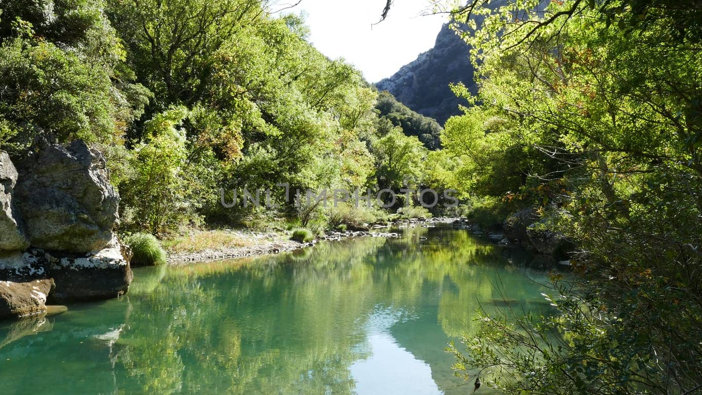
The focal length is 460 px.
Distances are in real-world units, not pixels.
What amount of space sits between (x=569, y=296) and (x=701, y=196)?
1508 mm

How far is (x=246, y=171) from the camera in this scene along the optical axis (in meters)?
20.6

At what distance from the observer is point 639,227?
313cm

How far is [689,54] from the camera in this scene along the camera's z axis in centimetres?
463

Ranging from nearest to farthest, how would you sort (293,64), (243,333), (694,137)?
(694,137) < (243,333) < (293,64)

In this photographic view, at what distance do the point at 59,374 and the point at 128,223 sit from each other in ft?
28.4

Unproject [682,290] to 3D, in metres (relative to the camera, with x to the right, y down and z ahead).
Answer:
(1.97, 0.55, 2.79)

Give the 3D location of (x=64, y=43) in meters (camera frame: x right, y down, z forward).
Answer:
(-8.99, -4.84, 14.05)

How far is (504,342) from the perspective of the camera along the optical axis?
4189mm

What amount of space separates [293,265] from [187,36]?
12.4 meters

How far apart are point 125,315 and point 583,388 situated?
27.2 feet

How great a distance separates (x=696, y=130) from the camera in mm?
2596

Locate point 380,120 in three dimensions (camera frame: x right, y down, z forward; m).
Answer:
(3.29, -8.73, 52.18)

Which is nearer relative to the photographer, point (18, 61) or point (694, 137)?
point (694, 137)

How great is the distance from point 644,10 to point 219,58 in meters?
20.7

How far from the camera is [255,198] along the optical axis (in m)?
21.0

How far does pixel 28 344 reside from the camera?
271 inches

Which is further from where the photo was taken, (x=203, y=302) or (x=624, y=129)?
(x=203, y=302)

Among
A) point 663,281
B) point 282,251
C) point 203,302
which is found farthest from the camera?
point 282,251

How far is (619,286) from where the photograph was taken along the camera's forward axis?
10.7 feet

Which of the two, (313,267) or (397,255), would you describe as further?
(397,255)

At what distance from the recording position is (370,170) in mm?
33582

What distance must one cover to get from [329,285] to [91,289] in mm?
5639
